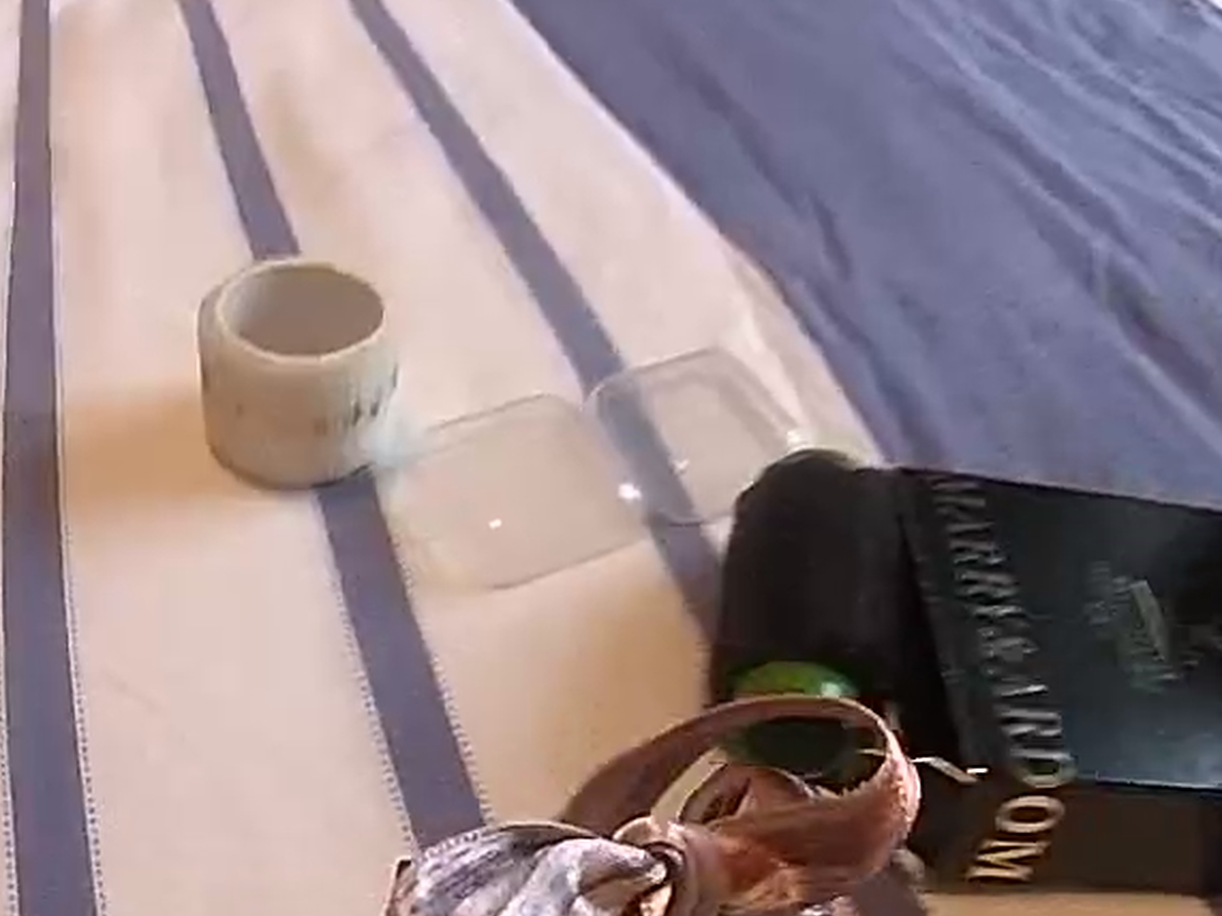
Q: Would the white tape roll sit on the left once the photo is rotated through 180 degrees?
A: no
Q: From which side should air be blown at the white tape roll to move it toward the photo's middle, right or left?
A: left
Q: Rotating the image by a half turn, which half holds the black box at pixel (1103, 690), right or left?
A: left
